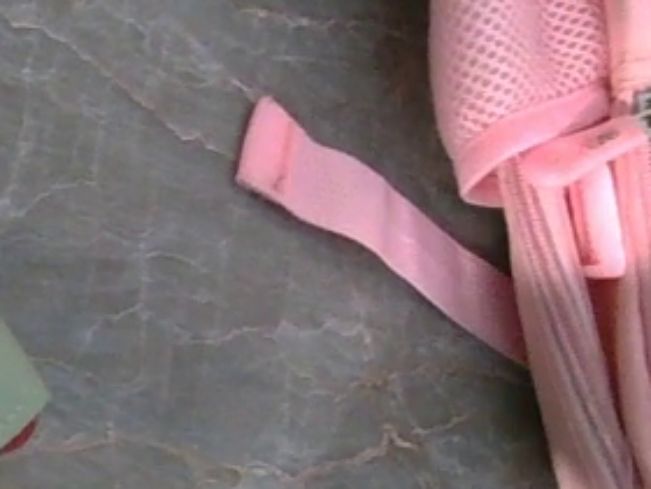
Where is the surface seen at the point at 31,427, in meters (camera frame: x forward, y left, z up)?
(0.179, 0.060, -0.037)

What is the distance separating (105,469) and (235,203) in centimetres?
7.7

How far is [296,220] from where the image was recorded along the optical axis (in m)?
0.248

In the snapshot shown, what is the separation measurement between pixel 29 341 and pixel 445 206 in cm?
15.2

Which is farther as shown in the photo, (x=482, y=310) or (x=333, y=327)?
(x=482, y=310)

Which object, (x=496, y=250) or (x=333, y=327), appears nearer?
(x=333, y=327)

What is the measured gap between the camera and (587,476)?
28.0 cm

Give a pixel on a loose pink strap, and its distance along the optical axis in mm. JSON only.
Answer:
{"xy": [382, 210], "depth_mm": 265}

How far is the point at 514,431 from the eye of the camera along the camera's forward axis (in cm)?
29.6

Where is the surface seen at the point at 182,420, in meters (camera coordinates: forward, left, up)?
(0.208, 0.033, -0.041)

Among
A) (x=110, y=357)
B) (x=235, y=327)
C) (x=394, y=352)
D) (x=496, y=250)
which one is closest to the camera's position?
(x=110, y=357)

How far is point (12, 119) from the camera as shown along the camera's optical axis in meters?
0.193

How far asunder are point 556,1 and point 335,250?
89 mm

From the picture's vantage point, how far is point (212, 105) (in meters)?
0.236

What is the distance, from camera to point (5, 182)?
7.41 inches

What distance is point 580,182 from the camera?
0.856 ft

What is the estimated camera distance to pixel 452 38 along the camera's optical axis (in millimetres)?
253

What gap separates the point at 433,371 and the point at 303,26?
0.105m
